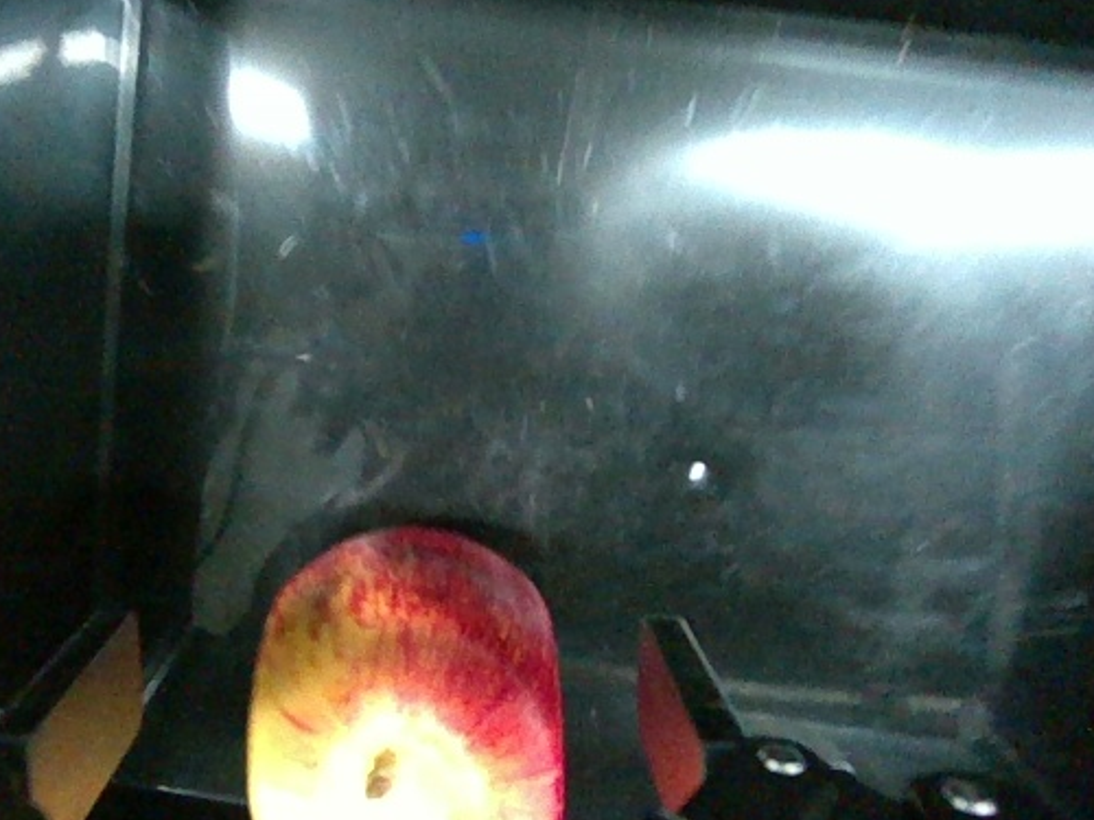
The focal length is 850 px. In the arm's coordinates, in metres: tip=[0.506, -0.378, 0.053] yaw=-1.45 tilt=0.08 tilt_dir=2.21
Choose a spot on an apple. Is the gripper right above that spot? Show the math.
Apple: at (403, 738)
Going straight down, the gripper lands at: (389, 664)
Error right in the picture ≈ 0.004 m
Error up in the picture ≈ -0.007 m
Picture right, in the arm's axes = (cos(yaw), sin(yaw)) = (cos(-1.45), sin(-1.45)) = (0.121, -0.993)
Picture up, in the arm's axes = (-sin(yaw), cos(yaw)) = (0.993, 0.121)
Move = error right × picture right + error up × picture up = 0.004 × (0.121, -0.993) + (-0.007) × (0.993, 0.121) = (-0.006, -0.005) m
Target = tip + move = (0.506, -0.378) + (-0.006, -0.005) = (0.500, -0.383) m
Distance to move = √((-0.006)² + (-0.005)²) = 0.008 m
Lined up (within 0.02 m)? 0.008 < 0.02, so yes
